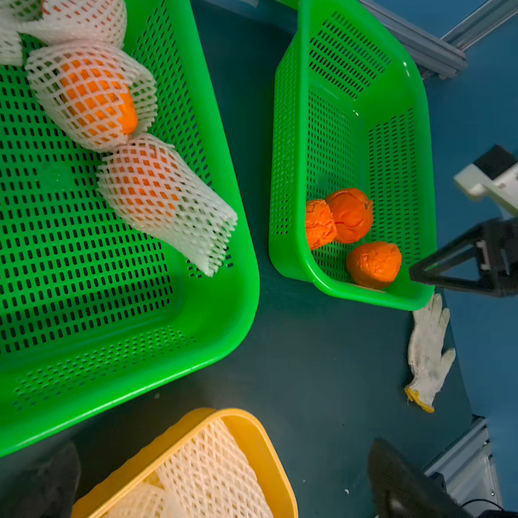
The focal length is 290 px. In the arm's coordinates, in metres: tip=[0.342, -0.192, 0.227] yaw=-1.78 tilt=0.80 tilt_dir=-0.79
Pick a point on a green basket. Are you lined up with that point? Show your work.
Green basket: at (2, 311)
Going straight down, the gripper lands at: (137, 384)
Offset right in the image ~ -0.091 m
Offset up in the image ~ 0.048 m
Image right, in the arm's axes = (cos(yaw), sin(yaw)) = (cos(-1.78), sin(-1.78)) = (-0.208, -0.978)
Image up, in the arm's axes = (-sin(yaw), cos(yaw)) = (0.978, -0.208)
Move = offset right * image right + offset up * image up = -0.091 * (-0.208, -0.978) + 0.048 * (0.978, -0.208) = (0.066, 0.079) m
Goal = tip + move = (0.342, -0.192) + (0.066, 0.079) = (0.408, -0.113) m
Length of the move = sqrt(0.066**2 + 0.079**2) = 0.103 m
Lined up (within 0.02 m)? 0.103 >= 0.02, so no
